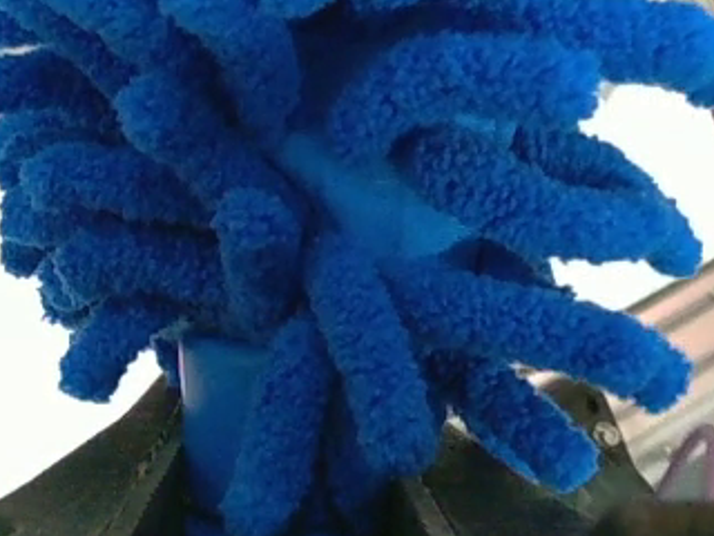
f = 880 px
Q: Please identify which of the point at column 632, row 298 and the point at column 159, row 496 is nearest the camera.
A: point at column 159, row 496
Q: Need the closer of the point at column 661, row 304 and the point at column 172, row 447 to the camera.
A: point at column 172, row 447
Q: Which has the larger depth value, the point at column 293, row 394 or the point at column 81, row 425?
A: point at column 81, row 425
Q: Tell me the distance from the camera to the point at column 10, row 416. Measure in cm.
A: 38.7
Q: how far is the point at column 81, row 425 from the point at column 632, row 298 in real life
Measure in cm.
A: 30.1
